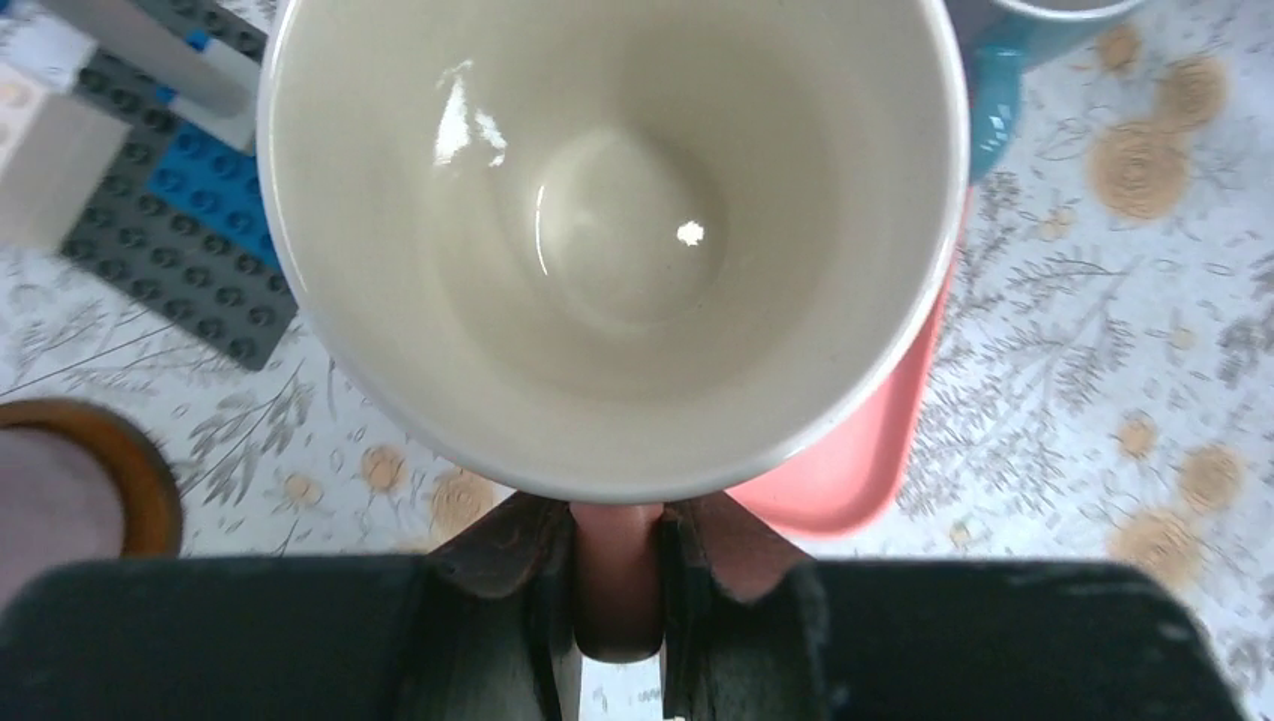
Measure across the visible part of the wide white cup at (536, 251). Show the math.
Real size ≈ 7.8 cm
Edge pixels: (280, 251), (951, 251)
Size in the image = 951 - 280 = 671 px
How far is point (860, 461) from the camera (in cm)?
28.3
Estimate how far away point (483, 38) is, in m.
0.104
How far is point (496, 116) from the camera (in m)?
0.115
